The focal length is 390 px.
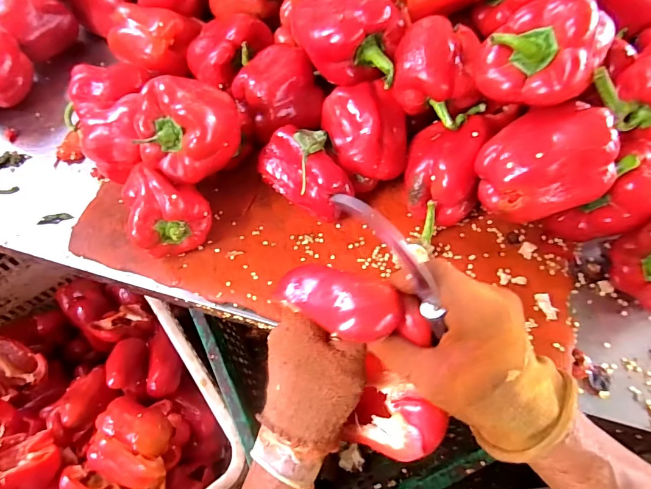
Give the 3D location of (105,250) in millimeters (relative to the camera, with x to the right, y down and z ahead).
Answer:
(-249, 7, 410)

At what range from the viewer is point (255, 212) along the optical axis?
1.464 ft

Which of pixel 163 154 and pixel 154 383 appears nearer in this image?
pixel 163 154

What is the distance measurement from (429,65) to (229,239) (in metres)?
0.259

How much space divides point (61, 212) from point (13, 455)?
1.071 ft

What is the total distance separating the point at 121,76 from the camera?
45.5 cm

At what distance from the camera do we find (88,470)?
438 mm

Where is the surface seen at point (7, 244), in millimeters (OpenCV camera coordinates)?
(-368, 0, 410)

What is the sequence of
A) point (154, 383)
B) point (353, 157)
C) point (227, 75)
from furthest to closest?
point (154, 383) → point (227, 75) → point (353, 157)

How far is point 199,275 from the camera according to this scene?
39.8 centimetres

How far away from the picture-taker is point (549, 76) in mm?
339

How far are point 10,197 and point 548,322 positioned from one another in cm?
61.6

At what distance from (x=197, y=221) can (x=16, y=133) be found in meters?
0.323

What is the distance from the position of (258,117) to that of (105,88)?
0.598 feet

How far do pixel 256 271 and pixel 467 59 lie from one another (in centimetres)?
29.1

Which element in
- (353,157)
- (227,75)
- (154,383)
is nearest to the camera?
(353,157)

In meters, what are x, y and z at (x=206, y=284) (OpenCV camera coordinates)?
(-0.128, 0.043, 0.395)

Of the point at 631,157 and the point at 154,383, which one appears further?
the point at 154,383

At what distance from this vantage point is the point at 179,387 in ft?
1.838

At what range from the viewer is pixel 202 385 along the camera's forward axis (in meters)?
0.448

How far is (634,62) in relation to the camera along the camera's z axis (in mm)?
378

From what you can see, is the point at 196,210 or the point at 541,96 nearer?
the point at 541,96

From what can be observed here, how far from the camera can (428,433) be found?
0.910 feet
